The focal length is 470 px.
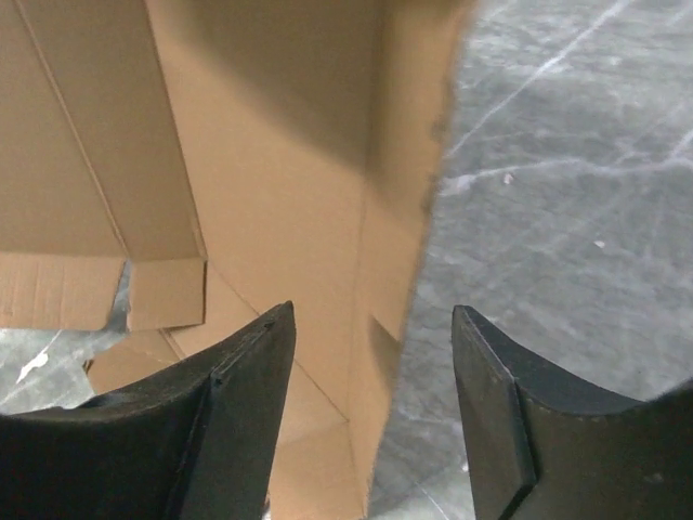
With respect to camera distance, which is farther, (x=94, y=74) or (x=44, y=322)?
(x=44, y=322)

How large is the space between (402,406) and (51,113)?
27.6 centimetres

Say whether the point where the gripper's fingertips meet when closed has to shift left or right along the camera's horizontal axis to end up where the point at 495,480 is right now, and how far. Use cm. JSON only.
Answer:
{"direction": "right", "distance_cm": 1.7}

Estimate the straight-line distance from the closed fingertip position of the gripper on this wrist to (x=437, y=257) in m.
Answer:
0.176

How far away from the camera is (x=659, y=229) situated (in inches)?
10.46

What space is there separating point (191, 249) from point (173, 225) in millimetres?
26

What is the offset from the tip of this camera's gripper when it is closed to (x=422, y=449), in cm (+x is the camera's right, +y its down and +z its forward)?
(3.6, 9.1, 12.0)

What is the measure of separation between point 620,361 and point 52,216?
393 millimetres

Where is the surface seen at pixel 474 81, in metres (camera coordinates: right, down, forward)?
(0.103, -0.143, 0.366)

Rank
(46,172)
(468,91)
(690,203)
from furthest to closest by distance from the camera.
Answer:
1. (468,91)
2. (46,172)
3. (690,203)

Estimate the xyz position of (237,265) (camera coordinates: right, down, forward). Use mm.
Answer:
(-76, 4, 342)

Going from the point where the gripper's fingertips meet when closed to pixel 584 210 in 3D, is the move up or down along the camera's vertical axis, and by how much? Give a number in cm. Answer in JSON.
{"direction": "up", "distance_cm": 5.0}

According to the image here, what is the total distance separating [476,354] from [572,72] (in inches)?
12.58

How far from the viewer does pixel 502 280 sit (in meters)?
0.291

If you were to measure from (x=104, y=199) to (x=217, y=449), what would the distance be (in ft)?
1.037

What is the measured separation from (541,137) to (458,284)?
125mm

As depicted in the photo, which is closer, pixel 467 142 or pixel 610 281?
pixel 610 281

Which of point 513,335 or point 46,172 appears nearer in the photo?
point 513,335

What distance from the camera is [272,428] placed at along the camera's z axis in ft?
0.389

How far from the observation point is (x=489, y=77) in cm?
36.2

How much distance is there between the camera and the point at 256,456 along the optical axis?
10.6 centimetres

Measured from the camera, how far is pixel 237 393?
0.093m

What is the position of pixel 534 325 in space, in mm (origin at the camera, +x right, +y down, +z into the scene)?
(113, 39, 272)

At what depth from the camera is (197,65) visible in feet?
0.804

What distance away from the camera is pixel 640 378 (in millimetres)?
239

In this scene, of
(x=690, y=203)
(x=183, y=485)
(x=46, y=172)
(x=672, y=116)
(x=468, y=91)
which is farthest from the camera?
(x=468, y=91)

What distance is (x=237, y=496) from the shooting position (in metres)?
0.092
